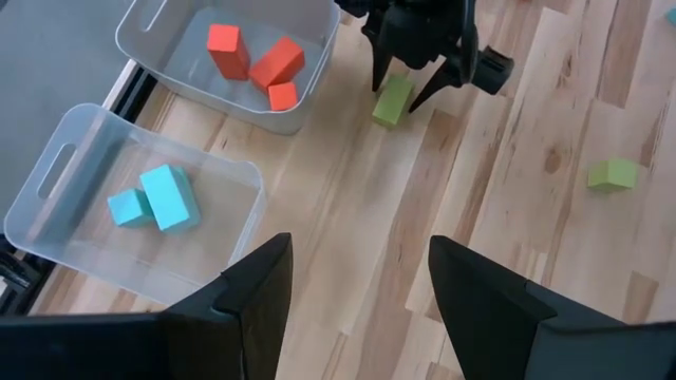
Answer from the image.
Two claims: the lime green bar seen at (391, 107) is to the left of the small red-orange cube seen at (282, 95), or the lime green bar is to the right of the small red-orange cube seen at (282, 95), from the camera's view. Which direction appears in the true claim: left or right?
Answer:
right
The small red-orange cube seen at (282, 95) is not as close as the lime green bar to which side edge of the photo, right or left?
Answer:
right
